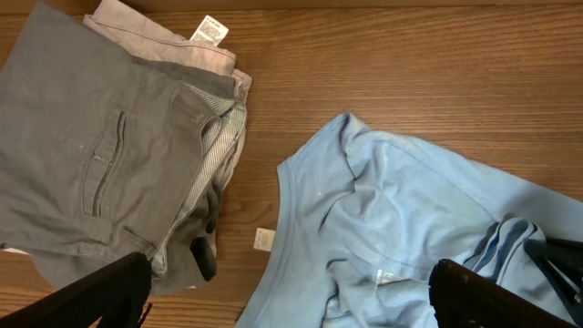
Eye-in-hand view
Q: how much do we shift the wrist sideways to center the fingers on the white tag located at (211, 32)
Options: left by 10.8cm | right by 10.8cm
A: left by 10.8cm
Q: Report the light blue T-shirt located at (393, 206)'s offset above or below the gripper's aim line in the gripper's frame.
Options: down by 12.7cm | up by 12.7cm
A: down by 12.7cm
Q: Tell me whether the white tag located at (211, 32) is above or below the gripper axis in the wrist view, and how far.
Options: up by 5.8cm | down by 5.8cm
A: up by 5.8cm
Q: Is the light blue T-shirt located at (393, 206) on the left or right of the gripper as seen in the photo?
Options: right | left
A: right
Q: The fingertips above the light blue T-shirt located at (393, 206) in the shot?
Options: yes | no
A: no
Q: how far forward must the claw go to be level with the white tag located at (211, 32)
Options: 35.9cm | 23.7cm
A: 35.9cm
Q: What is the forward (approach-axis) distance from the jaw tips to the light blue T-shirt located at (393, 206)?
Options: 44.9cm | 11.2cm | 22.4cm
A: 22.4cm
